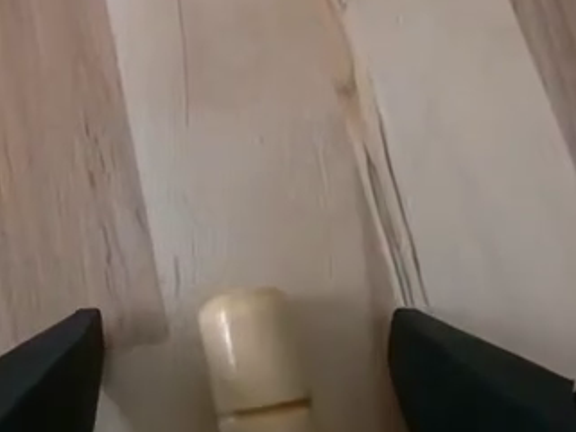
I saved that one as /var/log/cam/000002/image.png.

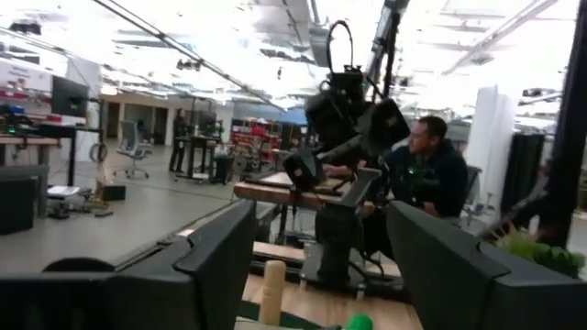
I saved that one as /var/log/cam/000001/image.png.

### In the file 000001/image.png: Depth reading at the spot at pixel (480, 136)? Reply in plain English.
Approximately 4472 mm.

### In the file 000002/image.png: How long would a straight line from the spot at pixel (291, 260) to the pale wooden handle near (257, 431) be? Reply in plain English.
They're about 32 mm apart.

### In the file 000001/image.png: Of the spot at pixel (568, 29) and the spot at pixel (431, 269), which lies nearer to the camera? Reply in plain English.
the spot at pixel (431, 269)

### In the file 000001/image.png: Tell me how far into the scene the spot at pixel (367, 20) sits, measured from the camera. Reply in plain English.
3782 mm.

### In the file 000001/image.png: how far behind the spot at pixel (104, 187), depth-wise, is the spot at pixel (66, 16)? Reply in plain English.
The spot at pixel (66, 16) sits 729 mm further back.

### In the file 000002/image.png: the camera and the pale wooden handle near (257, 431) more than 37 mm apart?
Yes

